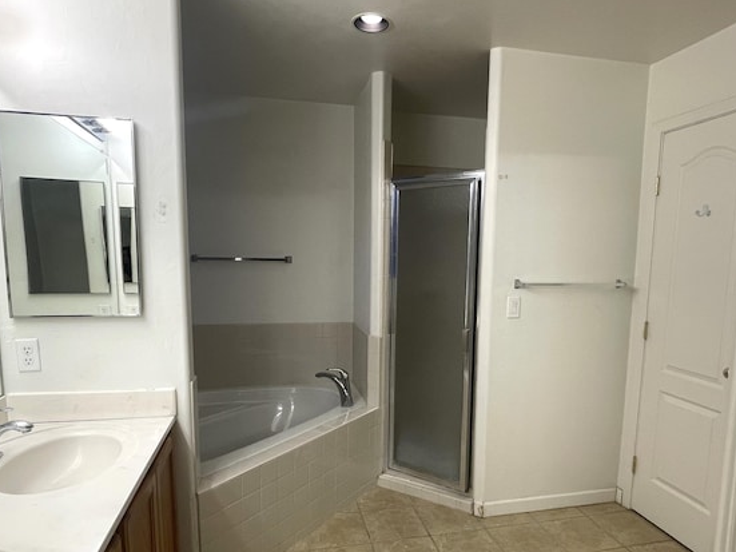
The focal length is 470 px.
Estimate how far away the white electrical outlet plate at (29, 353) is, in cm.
160.0
